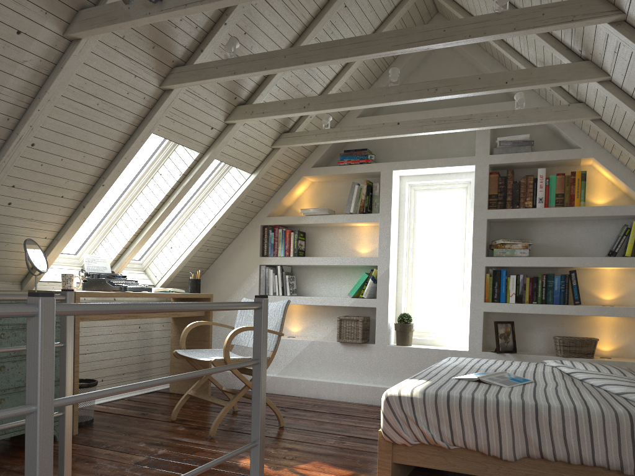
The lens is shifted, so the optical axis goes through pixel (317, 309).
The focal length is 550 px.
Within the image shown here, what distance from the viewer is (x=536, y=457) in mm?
2009

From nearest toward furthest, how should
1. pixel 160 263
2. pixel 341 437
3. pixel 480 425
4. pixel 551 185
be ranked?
1. pixel 480 425
2. pixel 341 437
3. pixel 551 185
4. pixel 160 263

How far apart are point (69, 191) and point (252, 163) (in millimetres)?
1360

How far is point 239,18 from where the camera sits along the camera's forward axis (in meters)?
2.75

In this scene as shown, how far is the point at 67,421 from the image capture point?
1975 mm

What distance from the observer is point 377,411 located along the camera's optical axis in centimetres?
388

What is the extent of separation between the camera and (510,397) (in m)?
2.12

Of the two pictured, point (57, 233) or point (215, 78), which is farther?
point (57, 233)

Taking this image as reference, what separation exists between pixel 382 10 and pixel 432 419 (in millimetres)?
2735

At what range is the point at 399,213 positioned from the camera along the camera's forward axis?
14.1ft

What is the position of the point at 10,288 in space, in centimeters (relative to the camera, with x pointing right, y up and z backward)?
(-183, 12, -325)

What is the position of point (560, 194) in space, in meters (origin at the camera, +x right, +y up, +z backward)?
(1.64, 0.77, -3.68)

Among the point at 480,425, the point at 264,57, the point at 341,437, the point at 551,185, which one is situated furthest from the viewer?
the point at 551,185

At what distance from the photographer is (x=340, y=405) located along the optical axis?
4.07m

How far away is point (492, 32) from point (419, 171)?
1952mm

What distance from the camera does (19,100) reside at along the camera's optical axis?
237cm

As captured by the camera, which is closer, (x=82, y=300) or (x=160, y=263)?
(x=82, y=300)

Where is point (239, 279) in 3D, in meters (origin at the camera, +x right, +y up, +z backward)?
(-0.67, 0.25, -4.66)

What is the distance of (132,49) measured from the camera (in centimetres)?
254

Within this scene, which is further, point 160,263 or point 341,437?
point 160,263

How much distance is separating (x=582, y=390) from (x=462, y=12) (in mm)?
2503

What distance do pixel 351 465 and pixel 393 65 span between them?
9.79ft

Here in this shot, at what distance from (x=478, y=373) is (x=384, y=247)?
68.6 inches
